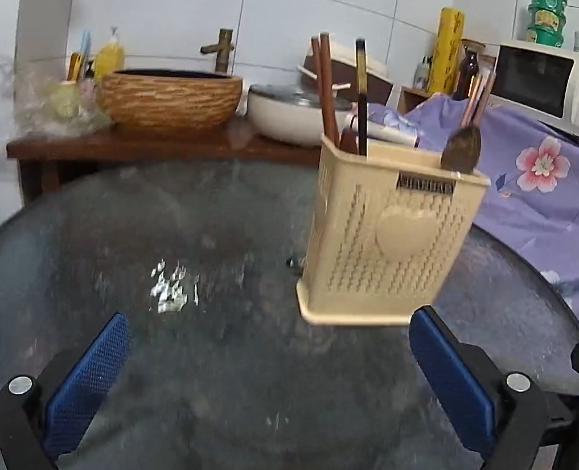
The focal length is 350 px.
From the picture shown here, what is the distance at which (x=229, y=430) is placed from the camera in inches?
8.08

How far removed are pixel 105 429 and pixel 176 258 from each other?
21.7cm

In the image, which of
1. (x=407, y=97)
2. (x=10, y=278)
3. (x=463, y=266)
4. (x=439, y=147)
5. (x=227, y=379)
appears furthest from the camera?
(x=407, y=97)

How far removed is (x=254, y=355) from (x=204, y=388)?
0.173ft

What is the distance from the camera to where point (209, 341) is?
0.275 metres

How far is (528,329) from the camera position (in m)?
0.341

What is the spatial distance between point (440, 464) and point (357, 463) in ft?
0.210

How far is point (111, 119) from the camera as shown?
75.1 cm

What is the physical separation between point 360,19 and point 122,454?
1395 mm

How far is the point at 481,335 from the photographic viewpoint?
1.074ft

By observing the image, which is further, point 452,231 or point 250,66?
point 250,66

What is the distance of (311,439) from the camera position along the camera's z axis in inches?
8.23

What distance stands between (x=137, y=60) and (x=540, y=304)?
1241mm

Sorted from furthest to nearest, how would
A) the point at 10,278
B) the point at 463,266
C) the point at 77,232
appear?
the point at 463,266, the point at 77,232, the point at 10,278

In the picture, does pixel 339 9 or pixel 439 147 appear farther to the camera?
pixel 339 9

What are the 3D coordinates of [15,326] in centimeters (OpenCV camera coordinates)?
(-23.1, 8.4, 22.3)

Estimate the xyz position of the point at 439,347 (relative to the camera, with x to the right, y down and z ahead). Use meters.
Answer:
(0.044, 0.033, 0.092)

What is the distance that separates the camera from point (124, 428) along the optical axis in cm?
18.5

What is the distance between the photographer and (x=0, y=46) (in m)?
0.514

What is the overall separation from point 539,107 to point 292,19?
87.9 cm

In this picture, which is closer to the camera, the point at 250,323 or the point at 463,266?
the point at 250,323

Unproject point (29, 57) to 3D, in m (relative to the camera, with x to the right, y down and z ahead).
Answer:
(-0.664, -0.445, 0.624)

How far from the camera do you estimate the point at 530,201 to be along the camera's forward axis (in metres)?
0.722
